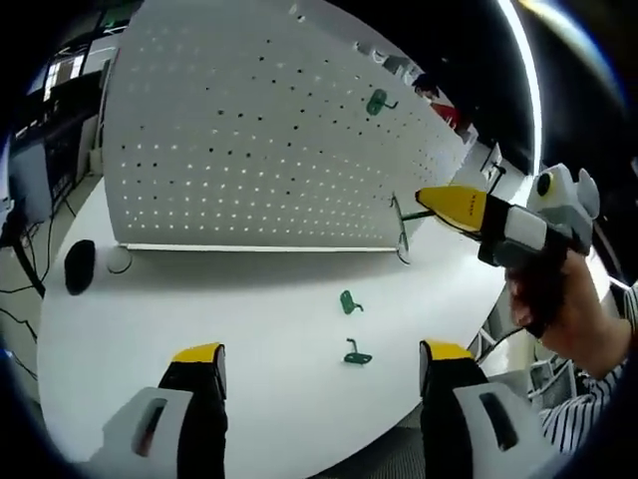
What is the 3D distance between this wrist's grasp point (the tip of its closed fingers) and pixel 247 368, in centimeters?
16.9

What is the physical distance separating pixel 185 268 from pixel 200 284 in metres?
0.04

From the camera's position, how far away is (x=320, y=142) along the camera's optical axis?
0.28 m

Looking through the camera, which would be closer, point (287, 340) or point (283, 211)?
point (287, 340)

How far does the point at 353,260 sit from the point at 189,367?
0.44 m

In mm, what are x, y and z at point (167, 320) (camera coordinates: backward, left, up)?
(-216, 205, -100)

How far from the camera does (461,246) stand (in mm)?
1000

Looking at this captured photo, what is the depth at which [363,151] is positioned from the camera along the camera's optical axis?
1.054 feet

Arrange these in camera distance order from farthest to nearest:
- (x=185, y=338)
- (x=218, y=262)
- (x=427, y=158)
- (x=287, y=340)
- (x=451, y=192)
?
(x=427, y=158), (x=218, y=262), (x=287, y=340), (x=185, y=338), (x=451, y=192)

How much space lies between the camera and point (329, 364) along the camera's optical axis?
10.70 inches

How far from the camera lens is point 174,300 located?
0.794ft

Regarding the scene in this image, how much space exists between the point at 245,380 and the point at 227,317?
0.09 m

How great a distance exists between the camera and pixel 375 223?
1.554 feet

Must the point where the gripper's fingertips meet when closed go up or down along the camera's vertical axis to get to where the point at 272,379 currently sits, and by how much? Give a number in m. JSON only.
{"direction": "down", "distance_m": 0.119}

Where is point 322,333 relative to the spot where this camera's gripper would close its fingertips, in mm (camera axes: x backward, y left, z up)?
(-185, -5, -86)

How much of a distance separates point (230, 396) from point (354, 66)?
1.467 feet

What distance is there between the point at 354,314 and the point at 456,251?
2.663 feet

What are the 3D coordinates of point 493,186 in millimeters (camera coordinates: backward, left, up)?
(-1516, -1729, 596)

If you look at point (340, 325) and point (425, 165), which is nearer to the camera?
point (340, 325)

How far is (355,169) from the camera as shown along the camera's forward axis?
342 mm

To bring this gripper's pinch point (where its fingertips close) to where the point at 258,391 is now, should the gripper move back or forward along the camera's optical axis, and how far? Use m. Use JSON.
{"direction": "forward", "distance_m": 0.081}

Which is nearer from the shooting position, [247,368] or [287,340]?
[247,368]

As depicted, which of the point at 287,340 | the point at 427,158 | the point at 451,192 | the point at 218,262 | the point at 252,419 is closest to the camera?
the point at 451,192

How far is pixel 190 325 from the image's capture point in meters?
0.23

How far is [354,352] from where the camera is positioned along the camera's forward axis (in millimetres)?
278

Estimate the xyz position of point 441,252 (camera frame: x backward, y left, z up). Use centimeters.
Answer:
(-78.2, -50.3, -2.9)

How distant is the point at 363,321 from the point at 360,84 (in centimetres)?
38.7
